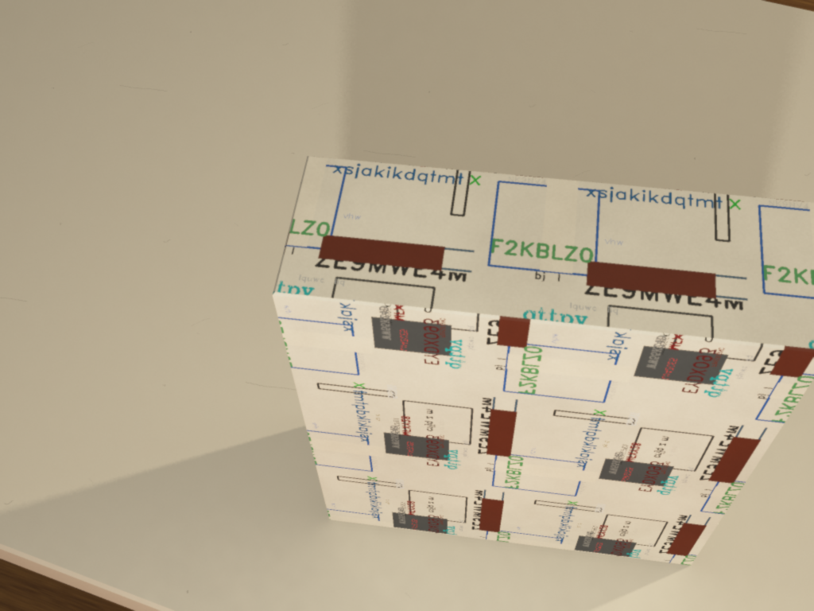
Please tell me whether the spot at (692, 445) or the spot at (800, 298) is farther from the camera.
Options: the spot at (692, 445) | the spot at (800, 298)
the spot at (692, 445)
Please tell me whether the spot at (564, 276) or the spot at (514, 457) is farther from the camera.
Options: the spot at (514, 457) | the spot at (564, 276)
the spot at (514, 457)
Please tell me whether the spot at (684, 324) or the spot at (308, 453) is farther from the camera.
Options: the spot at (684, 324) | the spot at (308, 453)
the spot at (308, 453)
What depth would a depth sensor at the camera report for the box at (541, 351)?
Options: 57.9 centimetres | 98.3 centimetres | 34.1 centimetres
34.1 centimetres
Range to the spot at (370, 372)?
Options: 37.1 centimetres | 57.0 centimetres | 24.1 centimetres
37.1 centimetres
